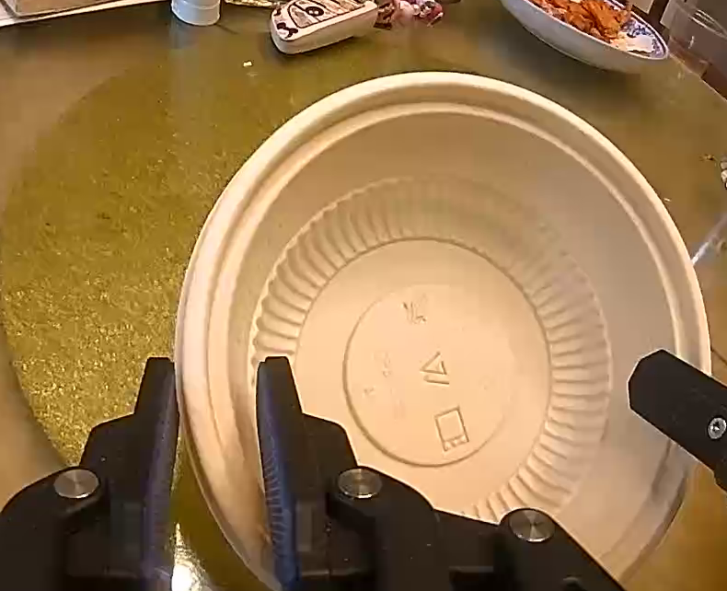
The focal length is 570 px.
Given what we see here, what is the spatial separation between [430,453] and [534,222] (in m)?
0.077

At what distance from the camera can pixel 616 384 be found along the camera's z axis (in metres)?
0.165

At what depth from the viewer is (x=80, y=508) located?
0.228 ft

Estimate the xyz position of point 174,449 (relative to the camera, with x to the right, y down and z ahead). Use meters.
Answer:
(-0.031, 0.027, 0.092)

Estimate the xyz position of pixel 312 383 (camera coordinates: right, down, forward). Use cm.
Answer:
(-1.4, 2.4, 15.7)

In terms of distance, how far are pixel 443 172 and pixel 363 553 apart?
4.74 inches

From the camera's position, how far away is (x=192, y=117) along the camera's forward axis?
259 millimetres

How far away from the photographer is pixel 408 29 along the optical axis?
380mm

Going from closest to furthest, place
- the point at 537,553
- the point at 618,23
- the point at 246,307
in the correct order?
1. the point at 537,553
2. the point at 246,307
3. the point at 618,23

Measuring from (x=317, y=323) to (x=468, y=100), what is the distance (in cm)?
7.7

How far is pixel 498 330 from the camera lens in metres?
0.176

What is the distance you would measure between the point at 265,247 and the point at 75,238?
0.104m

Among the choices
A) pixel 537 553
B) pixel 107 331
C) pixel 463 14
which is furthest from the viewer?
pixel 463 14

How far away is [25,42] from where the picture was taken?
29.2 cm

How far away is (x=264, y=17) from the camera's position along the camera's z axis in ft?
1.112

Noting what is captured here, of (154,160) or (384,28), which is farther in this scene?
(384,28)

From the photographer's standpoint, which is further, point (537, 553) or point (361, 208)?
point (361, 208)

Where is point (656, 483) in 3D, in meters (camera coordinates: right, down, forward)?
(0.085, 0.053, 0.138)

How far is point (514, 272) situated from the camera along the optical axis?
0.179m

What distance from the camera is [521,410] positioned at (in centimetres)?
17.0

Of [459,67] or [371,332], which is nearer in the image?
[371,332]

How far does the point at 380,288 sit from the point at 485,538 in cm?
9.7

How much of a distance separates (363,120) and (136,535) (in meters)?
0.115
